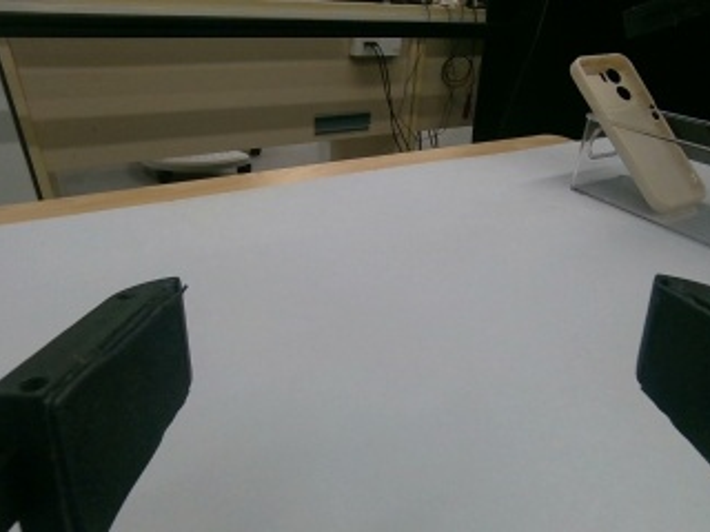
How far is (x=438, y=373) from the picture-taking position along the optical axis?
0.24 meters

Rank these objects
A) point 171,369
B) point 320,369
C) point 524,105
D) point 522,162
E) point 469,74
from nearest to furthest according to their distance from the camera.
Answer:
point 171,369, point 320,369, point 522,162, point 524,105, point 469,74

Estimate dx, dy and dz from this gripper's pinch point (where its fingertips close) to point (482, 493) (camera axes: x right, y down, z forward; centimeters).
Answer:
(3.8, 7.9, 6.9)

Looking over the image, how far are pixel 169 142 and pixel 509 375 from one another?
1365 millimetres

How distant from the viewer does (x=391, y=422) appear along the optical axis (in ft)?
0.69

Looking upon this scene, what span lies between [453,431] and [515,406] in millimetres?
35

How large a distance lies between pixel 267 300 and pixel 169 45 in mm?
1227

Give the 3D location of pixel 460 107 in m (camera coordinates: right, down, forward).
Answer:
(0.398, -0.598, 1.807)

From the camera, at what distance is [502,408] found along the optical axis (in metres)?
0.22

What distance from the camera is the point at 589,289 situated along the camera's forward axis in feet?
1.03

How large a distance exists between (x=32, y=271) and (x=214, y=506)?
0.22m

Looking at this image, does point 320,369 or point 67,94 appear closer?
point 320,369

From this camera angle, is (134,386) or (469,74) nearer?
(134,386)

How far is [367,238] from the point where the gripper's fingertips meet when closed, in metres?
0.25

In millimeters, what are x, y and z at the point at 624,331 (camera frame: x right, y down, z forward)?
(157, 38, 276)

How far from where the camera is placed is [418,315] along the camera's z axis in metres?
0.28

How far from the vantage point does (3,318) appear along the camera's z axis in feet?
0.86

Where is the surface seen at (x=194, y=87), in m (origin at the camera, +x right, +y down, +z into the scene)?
(-0.449, -0.500, 1.347)

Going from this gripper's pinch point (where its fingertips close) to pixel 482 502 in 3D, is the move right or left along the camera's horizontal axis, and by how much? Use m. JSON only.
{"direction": "right", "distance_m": 0.037}

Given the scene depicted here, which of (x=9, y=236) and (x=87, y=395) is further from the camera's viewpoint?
(x=9, y=236)

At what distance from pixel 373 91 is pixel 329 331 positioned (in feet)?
4.91

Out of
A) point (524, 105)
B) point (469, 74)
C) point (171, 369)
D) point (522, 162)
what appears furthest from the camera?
point (469, 74)

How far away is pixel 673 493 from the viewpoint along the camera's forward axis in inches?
7.29

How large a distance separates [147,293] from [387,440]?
5.69 inches

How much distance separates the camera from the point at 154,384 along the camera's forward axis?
3.16 inches

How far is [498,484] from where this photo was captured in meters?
0.19

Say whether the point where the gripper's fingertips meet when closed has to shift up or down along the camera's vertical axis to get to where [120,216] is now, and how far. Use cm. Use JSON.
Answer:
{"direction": "up", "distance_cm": 4.7}
